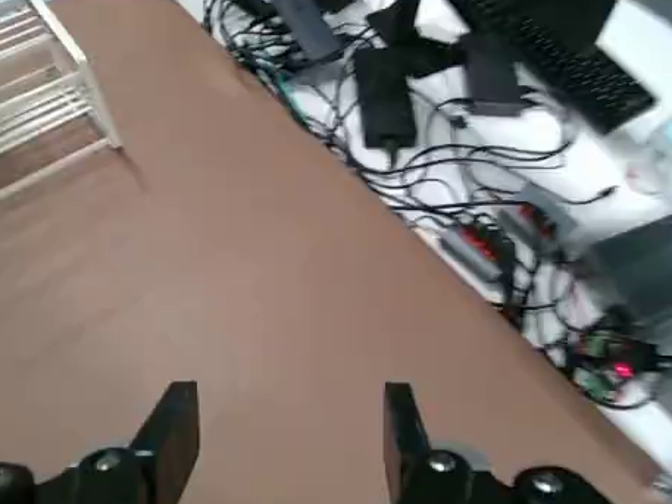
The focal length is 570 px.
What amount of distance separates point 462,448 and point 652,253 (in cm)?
36.3

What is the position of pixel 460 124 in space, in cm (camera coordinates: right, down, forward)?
(19.8, -20.4, 90.1)

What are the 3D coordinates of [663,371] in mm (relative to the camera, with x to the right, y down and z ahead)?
(410, 149, 726)

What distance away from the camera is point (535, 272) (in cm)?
77.5

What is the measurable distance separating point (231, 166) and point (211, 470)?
41.4cm

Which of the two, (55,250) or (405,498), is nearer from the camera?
(405,498)

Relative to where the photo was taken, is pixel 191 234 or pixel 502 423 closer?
pixel 502 423

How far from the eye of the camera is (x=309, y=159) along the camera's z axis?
847mm

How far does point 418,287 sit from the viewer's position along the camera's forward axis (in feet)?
2.508

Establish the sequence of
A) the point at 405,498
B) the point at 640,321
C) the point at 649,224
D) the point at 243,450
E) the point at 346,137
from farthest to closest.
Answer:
the point at 346,137 > the point at 649,224 > the point at 640,321 > the point at 243,450 > the point at 405,498

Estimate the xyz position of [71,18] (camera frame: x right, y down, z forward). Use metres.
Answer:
(-0.455, -0.401, 0.944)

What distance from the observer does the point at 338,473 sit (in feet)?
2.130

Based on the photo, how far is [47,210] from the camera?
30.39 inches

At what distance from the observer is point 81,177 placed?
31.53 inches

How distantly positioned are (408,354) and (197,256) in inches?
11.90

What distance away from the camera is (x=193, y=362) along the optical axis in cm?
69.4

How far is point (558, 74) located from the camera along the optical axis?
955mm

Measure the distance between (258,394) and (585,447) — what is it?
1.277 feet

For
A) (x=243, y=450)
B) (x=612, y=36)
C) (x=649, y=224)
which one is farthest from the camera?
(x=612, y=36)

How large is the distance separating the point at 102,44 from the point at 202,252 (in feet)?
1.429

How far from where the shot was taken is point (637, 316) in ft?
2.344

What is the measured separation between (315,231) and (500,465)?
36.9 cm

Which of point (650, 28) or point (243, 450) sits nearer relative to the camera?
point (243, 450)
